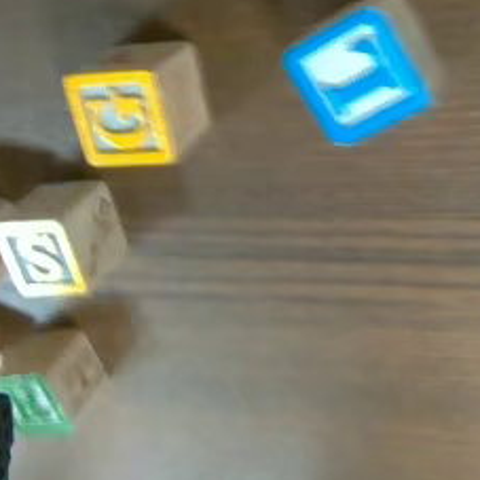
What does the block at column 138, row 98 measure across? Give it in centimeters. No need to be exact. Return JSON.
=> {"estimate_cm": 4}
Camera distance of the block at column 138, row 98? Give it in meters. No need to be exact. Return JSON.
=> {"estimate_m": 0.20}
